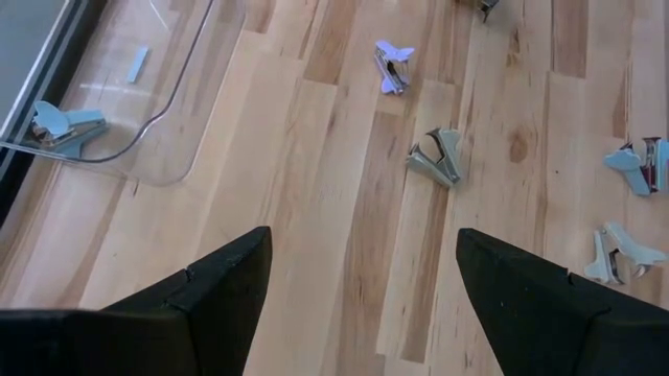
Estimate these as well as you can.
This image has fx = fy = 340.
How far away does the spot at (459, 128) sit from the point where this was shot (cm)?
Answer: 35.1 cm
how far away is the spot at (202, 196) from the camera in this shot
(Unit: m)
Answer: 0.327 m
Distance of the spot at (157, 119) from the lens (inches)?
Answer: 13.6 in
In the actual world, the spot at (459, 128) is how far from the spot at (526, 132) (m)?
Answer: 0.071 m
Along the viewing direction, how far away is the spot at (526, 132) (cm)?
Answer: 35.2 cm
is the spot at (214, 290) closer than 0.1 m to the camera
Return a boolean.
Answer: True
